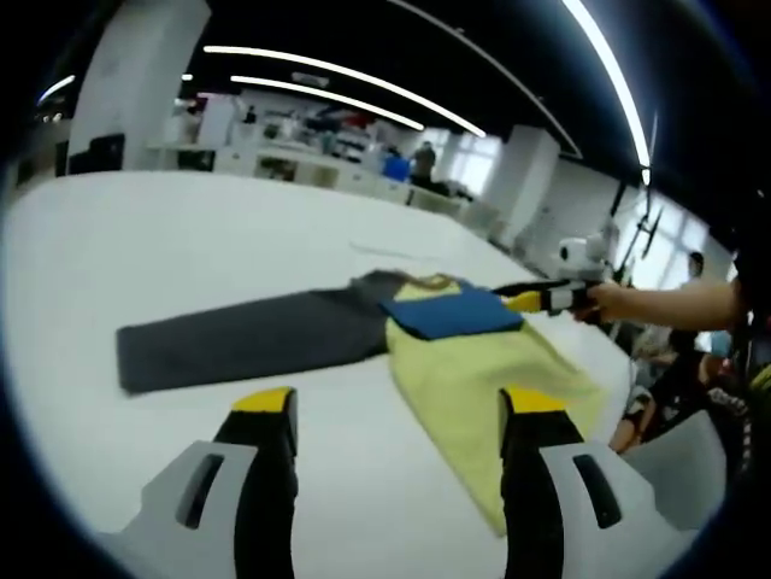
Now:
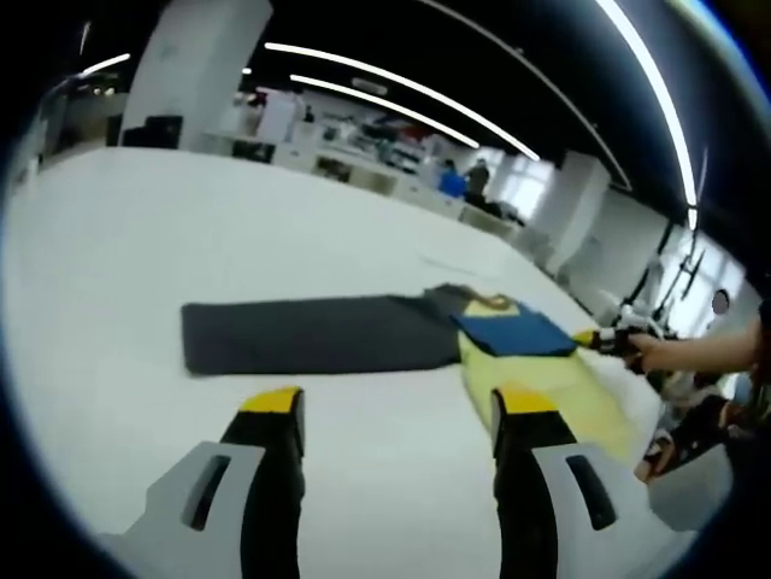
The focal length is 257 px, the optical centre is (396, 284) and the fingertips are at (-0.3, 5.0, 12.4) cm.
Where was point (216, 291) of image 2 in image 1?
[148, 310]
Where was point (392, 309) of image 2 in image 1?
[314, 304]
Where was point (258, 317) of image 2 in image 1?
[185, 330]
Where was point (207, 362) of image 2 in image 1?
[143, 380]
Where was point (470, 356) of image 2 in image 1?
[397, 343]
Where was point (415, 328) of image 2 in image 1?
[337, 321]
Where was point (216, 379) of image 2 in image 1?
[152, 395]
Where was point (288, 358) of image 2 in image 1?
[218, 367]
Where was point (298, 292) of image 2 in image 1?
[227, 299]
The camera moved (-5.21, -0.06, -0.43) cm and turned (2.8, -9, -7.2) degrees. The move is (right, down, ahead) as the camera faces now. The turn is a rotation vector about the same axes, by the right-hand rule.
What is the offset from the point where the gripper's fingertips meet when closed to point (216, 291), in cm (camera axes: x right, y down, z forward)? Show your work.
Same point in image 1: (148, 310)
Lens distortion: too large to triangulate
Depth by eye: about 23.5 cm
Right of the camera: about -20.1 cm
Down from the camera: about 0.8 cm
From the fingertips = (right, down, depth) - fingertips = (-20.1, 0.8, 23.5) - (-0.3, 5.0, 12.4) = (-19.8, -4.2, 11.1) cm
Is that point where the fingertips would close? no
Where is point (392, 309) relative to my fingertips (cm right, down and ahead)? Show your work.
Same point in image 1: (314, 304)
Lens distortion: too large to triangulate
Depth by eye: about 34.4 cm
Right of the camera = (x - centre x) * depth / focal length = (392 - 396) * 34.4 / 257 = -0.5 cm
Down from the camera = (y - centre y) * depth / focal length = (309 - 284) * 34.4 / 257 = 3.3 cm
From the fingertips = (right, down, depth) - fingertips = (-0.5, 3.3, 34.4) - (-0.3, 5.0, 12.4) = (-0.2, -1.7, 22.0) cm
Is that point where the fingertips would close? no
